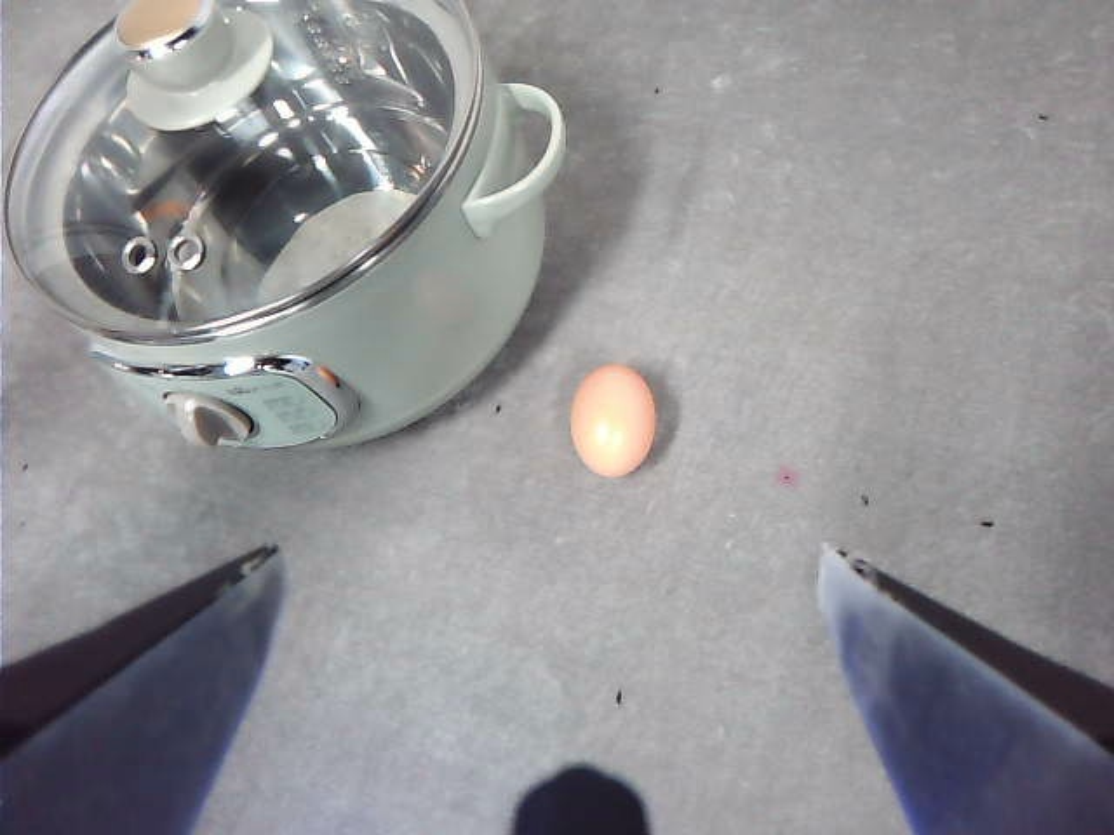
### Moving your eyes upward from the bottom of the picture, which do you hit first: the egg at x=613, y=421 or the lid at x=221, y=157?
the egg

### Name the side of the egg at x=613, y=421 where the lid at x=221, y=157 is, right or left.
left

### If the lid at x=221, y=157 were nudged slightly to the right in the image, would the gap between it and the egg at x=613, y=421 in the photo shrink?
yes

